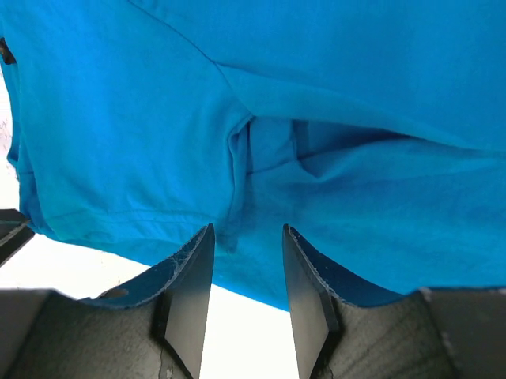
Estimate the distance from the fingertips to the blue fabric at pixel (341, 120).
Answer:
roughly 6.7 cm
